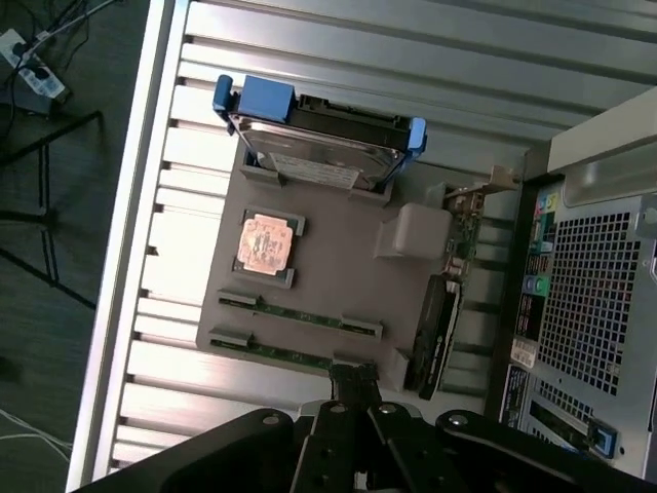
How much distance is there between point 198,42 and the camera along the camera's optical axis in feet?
1.222

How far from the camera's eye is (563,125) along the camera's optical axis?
37.3cm

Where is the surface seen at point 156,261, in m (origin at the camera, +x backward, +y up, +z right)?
(-0.369, -0.009, -0.156)

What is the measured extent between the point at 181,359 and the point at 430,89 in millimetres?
339

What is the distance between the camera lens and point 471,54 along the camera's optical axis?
14.71 inches

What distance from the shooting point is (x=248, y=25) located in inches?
14.63

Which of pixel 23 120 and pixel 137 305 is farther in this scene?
pixel 23 120

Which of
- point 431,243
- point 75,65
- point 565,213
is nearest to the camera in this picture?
point 431,243

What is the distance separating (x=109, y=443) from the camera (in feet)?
1.198

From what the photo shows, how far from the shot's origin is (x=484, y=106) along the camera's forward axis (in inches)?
14.71

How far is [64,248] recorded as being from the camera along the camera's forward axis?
117.9 centimetres

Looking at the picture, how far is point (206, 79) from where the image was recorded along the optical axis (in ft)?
1.215

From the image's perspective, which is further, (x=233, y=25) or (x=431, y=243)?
(x=233, y=25)

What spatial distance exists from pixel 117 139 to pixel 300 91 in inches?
40.06

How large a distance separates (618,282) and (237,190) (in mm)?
293

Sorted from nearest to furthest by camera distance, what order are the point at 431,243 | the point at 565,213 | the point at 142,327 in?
the point at 431,243 → the point at 565,213 → the point at 142,327

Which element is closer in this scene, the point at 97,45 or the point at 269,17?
the point at 269,17

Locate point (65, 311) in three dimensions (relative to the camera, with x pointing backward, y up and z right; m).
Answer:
(-1.187, -0.178, -0.777)

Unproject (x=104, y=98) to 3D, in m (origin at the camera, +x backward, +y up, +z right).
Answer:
(-1.184, 0.454, -0.660)

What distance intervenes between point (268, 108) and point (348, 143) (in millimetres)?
46

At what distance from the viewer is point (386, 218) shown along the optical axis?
1.191 feet

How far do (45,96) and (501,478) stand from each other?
1465 mm

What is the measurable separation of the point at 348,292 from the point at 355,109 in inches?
7.16
